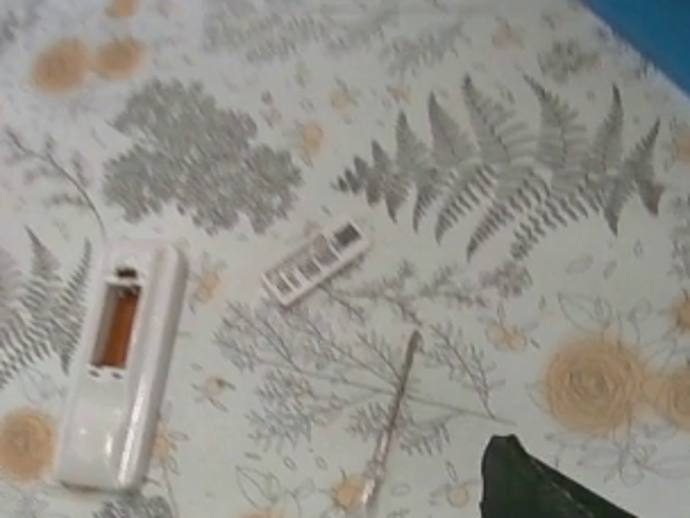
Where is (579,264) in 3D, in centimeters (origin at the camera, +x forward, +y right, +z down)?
(42.7, 10.7, 0.4)

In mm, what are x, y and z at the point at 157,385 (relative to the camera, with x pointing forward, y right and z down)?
(444, -96, 64)

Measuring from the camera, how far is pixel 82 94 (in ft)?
1.761

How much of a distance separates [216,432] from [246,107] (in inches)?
7.23

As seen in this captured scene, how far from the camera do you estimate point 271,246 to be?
46.7 centimetres

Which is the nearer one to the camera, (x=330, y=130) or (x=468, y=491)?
(x=468, y=491)

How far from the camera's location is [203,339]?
456 mm

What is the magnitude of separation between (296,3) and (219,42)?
4.9 cm

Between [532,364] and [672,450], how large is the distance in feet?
0.225

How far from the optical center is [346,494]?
1.341 feet

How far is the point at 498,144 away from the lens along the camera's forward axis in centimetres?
46.0

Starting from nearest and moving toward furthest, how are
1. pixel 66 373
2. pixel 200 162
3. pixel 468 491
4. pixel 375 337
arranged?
pixel 468 491 → pixel 375 337 → pixel 66 373 → pixel 200 162

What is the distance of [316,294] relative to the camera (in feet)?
1.480

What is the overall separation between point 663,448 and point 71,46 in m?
0.406

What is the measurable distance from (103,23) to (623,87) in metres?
0.305

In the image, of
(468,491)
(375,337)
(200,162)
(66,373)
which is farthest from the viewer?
(200,162)

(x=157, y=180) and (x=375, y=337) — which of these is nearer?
(x=375, y=337)

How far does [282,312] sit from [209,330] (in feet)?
0.130

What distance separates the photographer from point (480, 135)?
46.4cm

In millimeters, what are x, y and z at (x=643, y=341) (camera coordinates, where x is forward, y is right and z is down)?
(407, 130, 37)

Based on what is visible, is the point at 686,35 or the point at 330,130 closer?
the point at 686,35

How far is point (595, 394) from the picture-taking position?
403 mm

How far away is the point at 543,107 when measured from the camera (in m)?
0.462
